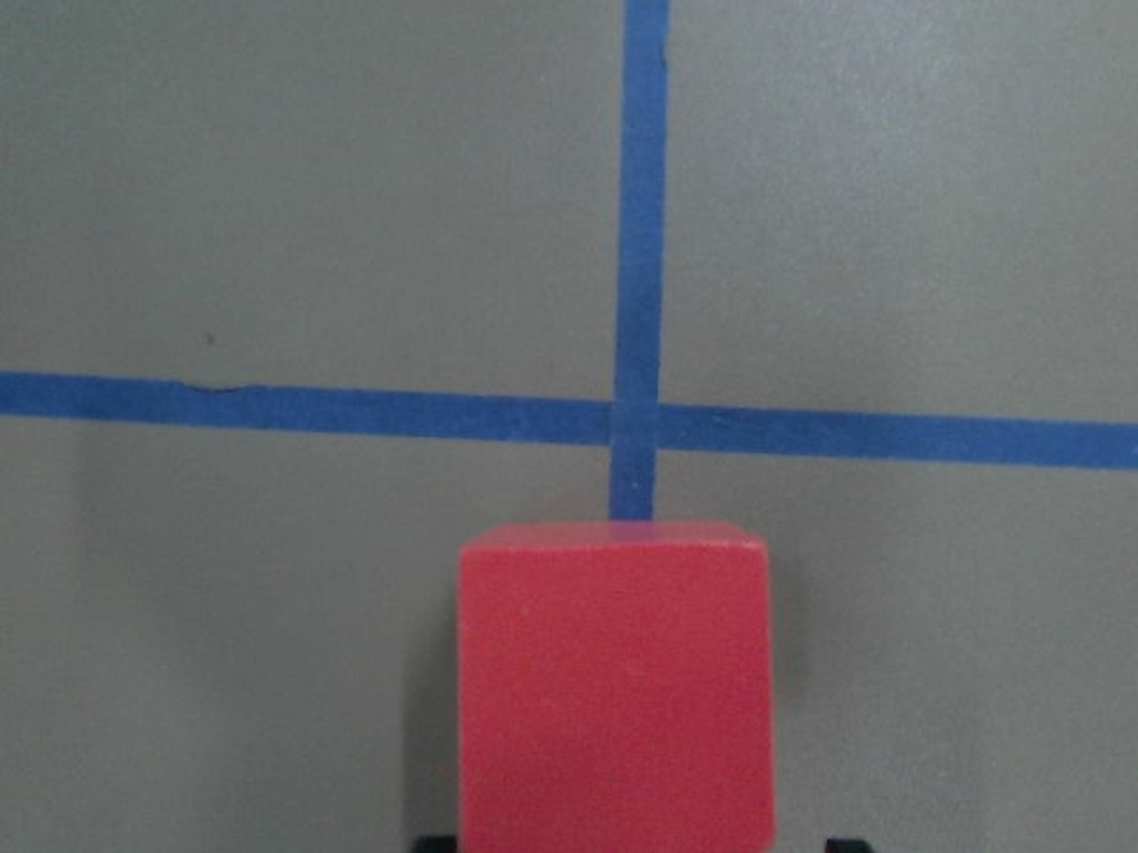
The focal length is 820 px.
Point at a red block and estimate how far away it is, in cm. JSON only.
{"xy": [614, 640], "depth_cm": 13.2}
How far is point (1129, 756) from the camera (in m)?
0.17
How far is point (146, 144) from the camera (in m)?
0.19
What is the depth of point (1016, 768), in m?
0.18
